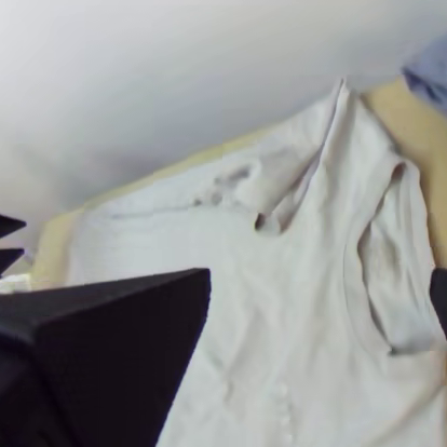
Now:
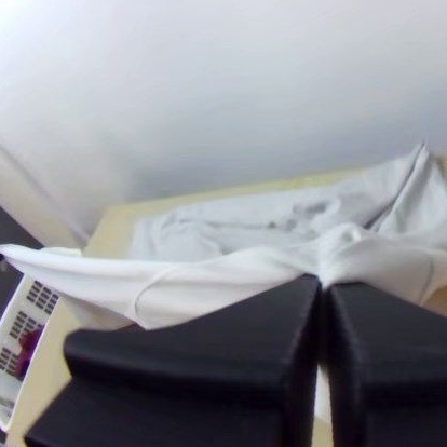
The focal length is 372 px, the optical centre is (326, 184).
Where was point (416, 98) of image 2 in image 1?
[328, 36]
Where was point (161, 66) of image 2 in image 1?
[59, 61]
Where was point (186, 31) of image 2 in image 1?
[75, 18]
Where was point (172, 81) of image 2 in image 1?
[73, 74]
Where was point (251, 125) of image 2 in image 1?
[161, 101]
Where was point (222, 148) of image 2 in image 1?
[139, 132]
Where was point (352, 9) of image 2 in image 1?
out of view
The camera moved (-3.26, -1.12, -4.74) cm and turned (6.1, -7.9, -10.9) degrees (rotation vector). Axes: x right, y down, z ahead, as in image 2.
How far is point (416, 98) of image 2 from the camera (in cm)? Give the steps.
Match in image 1: (328, 36)
Lens distortion: too large to triangulate
Depth: about 53.5 cm
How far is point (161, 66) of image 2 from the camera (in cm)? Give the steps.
Match in image 1: (59, 61)
Lens distortion: too large to triangulate
Depth: about 57.9 cm
